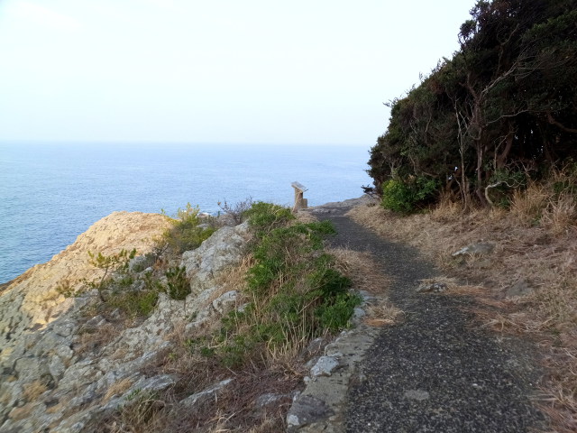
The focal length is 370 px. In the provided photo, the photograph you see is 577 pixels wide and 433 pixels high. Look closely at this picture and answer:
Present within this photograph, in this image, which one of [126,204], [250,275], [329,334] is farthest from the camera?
[126,204]

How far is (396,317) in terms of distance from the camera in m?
4.27

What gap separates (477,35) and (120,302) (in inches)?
386

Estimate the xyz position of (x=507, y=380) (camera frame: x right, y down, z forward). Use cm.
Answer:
(178, 133, 300)

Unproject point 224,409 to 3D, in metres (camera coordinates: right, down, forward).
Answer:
(-0.55, 1.66, 3.16)

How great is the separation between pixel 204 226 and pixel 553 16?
995 centimetres

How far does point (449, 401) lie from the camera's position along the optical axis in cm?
279

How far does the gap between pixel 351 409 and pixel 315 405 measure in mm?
277

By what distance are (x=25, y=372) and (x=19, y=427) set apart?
2856 mm

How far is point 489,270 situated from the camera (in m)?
5.44

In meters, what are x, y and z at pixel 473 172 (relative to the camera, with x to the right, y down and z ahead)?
(4.50, -1.06, 8.95)

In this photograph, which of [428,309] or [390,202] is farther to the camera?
[390,202]

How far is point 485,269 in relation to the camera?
5.52m

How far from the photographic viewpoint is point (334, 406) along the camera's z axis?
2.86m

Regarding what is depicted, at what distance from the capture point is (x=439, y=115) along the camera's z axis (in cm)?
922

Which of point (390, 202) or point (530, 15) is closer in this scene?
point (530, 15)

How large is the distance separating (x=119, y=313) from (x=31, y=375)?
1912mm

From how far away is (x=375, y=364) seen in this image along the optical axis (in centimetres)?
335

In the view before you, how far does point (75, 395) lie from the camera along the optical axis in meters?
5.55

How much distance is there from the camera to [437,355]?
11.2 ft

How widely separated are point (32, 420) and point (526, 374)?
5.96 m

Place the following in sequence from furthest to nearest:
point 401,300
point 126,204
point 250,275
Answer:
1. point 126,204
2. point 250,275
3. point 401,300

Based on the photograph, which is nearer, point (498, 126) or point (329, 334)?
point (329, 334)
